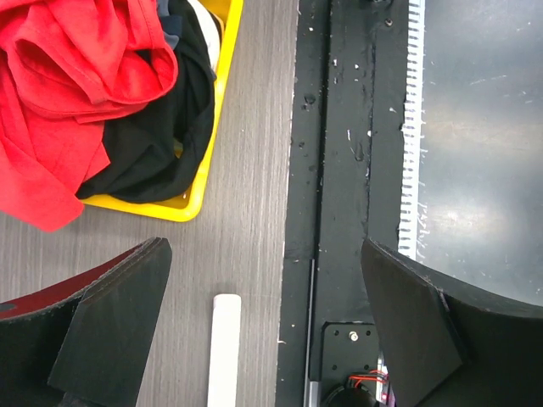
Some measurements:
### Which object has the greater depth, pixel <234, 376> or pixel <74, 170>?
Pixel <234, 376>, it's more distant.

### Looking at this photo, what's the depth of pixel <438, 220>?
It's roughly 0.426 m from the lens.

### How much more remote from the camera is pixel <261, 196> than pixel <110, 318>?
Something like 0.297 m.

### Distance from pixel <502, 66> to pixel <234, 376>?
0.529 m

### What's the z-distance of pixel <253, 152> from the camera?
The camera is 0.392 m from pixel <253, 152>.

